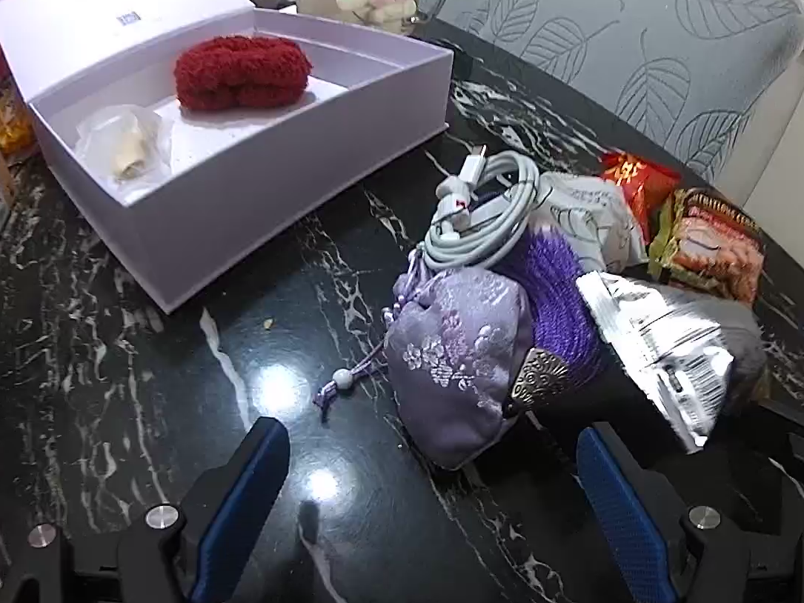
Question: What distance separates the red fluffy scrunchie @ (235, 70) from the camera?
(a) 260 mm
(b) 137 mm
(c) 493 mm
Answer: a

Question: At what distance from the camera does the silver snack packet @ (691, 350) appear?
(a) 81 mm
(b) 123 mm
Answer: b

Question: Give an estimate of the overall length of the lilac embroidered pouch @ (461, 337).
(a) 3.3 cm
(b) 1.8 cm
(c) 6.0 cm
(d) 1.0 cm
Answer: c

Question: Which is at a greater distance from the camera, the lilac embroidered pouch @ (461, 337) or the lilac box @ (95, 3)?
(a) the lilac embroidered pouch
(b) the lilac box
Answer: b

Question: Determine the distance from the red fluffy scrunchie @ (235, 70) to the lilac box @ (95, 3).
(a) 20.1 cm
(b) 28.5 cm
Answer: a

